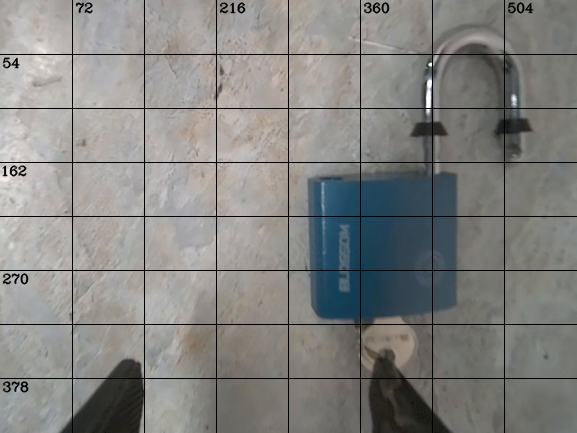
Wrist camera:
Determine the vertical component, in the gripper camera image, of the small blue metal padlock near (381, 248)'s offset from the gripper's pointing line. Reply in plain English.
Nudge it 18mm up.

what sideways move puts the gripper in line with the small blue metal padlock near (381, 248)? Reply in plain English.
Best guess: 41mm right.

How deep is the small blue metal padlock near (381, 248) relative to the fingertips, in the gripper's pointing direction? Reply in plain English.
26mm.

